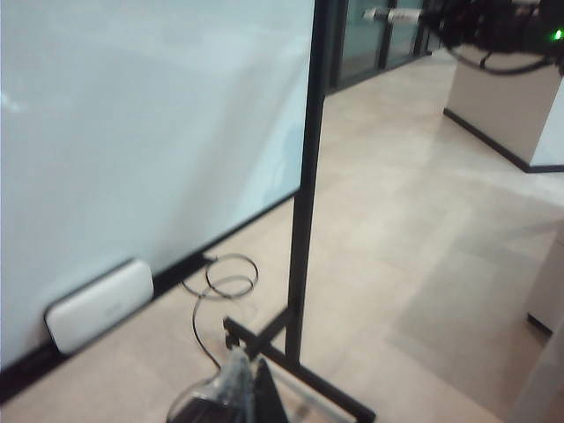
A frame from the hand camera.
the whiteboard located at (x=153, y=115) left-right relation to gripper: left
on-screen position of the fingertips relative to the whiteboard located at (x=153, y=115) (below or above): below
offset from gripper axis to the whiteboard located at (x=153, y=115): 15.9 centimeters to the left; 5.2 centimeters down
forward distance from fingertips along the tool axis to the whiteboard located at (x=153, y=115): 41.4 centimeters
